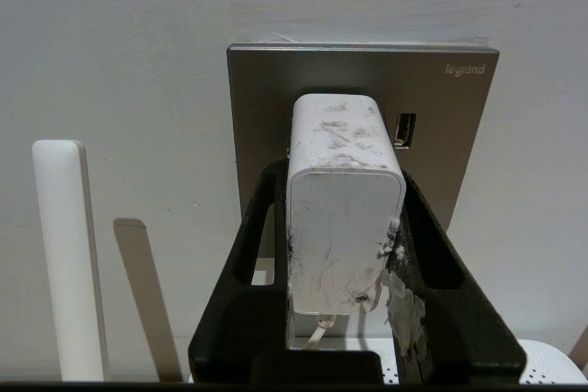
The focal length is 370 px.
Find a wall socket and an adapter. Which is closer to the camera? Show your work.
Wall socket: pixel (364, 71), depth: about 12.5 cm
Adapter: pixel (341, 208), depth: about 9.8 cm
Depths: 9.8 < 12.5
Answer: adapter
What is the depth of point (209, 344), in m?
0.068
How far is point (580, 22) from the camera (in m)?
0.123
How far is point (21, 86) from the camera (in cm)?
13.6
